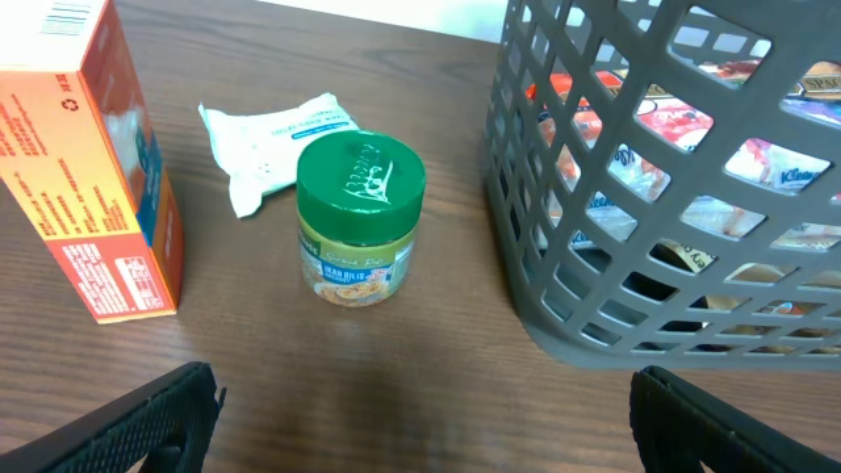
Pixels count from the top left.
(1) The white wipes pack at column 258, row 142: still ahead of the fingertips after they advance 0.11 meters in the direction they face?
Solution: Yes.
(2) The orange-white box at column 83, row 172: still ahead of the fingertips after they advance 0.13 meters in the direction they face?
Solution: No.
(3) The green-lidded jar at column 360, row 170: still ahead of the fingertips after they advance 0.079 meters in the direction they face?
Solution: Yes.
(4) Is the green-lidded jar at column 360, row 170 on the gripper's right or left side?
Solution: Left.
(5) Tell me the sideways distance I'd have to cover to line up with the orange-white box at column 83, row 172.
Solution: Left: 128 millimeters.
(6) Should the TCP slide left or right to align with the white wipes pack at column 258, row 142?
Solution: Left.
